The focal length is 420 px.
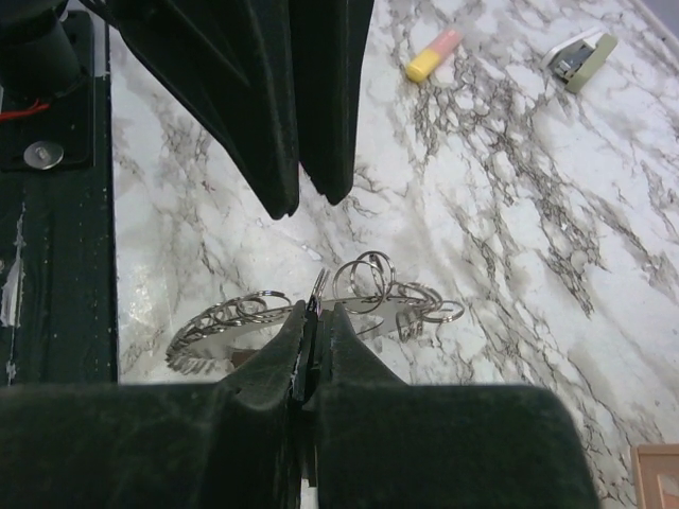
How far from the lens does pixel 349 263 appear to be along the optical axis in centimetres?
34.1

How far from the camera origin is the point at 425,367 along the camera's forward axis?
317 mm

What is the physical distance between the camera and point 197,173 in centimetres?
36.5

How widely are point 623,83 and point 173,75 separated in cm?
58.2

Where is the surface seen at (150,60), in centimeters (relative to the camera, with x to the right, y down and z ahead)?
(-5.8, -6.0, 12.5)

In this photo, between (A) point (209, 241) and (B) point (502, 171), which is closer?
(A) point (209, 241)

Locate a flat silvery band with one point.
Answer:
[213,339]

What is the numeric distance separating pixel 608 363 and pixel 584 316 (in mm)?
41

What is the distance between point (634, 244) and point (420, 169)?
221 millimetres

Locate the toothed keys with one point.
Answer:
(196, 364)

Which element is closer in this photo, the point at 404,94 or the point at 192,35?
the point at 192,35

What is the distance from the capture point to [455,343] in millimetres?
329

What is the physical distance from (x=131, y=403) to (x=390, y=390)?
2.1cm

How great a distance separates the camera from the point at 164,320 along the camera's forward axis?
30.5cm

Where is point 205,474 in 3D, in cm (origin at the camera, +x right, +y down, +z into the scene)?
(-1.2, 1.8, 3.5)

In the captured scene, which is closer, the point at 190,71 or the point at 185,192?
the point at 190,71

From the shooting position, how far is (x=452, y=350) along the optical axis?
32.6 centimetres

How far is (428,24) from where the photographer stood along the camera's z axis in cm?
50.7

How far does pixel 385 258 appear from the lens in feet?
1.152
